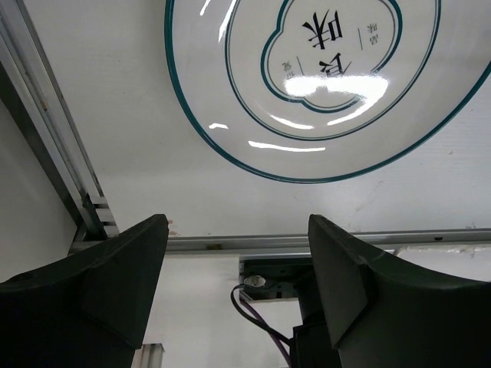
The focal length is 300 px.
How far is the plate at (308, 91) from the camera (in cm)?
19.5
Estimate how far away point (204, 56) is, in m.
0.19
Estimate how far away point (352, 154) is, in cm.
23.5
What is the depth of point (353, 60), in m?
0.19
